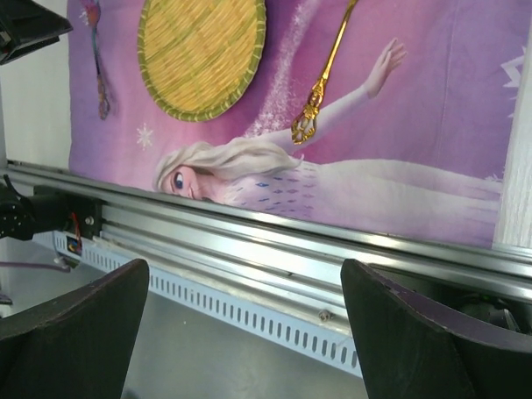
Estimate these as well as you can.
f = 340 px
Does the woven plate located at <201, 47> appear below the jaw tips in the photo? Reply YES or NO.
NO
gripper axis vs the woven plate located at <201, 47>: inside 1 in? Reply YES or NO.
NO
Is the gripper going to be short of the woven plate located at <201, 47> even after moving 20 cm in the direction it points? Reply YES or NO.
YES
